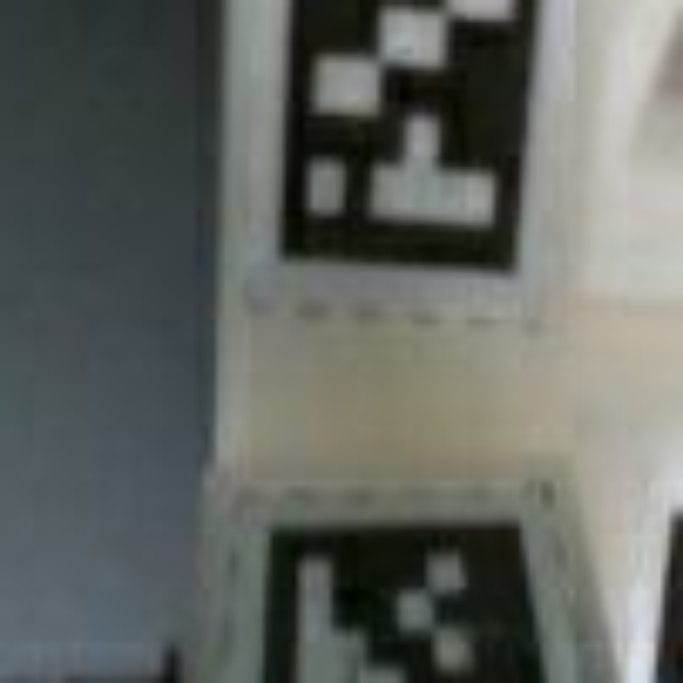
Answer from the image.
The range from the camera to point 267,557 is 78 millimeters.
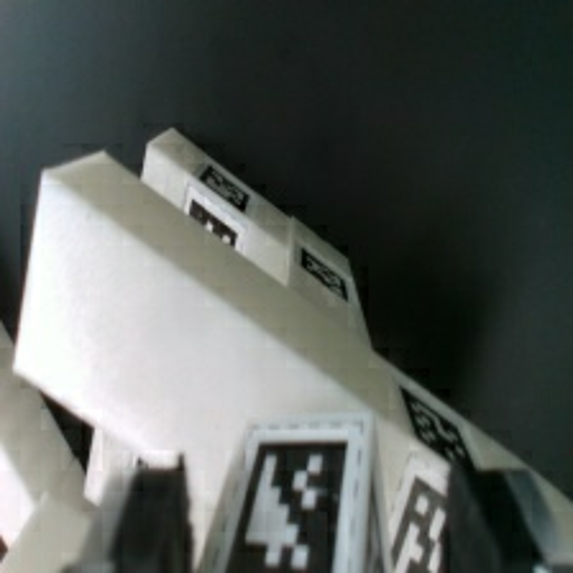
The range from the camera to point 170,90 is 184 millimeters.
